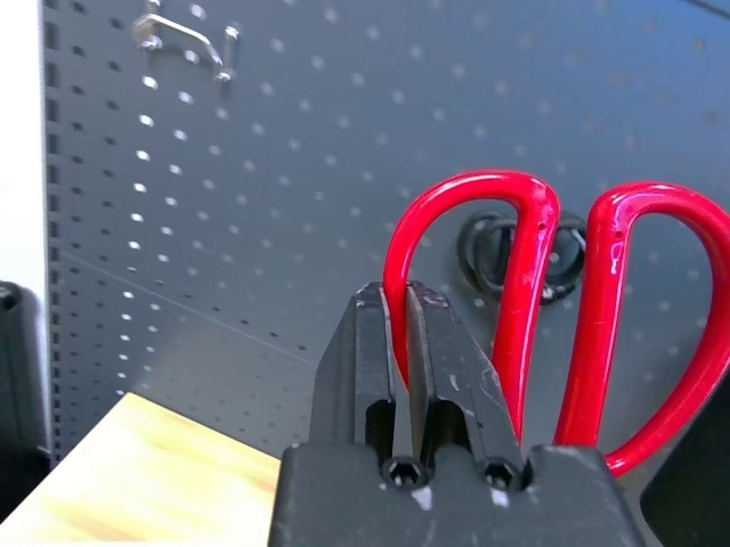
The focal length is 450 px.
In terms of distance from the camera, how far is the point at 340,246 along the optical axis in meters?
0.295

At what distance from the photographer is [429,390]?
0.081m

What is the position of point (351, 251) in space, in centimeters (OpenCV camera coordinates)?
(-0.7, -1.5, 29.5)

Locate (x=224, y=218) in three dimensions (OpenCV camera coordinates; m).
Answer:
(-0.094, -0.038, 0.304)

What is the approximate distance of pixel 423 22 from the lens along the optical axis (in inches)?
8.91

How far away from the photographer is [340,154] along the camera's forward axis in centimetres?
26.7

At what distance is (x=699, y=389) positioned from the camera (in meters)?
0.116

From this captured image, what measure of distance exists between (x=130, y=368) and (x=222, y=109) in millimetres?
253

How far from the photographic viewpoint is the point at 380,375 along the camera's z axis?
0.084 meters

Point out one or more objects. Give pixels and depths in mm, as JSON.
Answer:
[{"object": "bare hook", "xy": [176, 25], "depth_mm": 251}]

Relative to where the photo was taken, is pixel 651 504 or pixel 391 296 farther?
pixel 651 504

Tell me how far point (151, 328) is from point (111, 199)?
11.1 cm

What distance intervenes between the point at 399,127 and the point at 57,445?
0.512 m

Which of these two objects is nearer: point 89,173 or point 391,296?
point 391,296

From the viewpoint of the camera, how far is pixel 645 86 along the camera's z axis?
0.717 ft

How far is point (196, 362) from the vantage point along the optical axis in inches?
14.73

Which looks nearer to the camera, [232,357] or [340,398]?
[340,398]

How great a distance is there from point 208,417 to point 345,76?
31.4cm
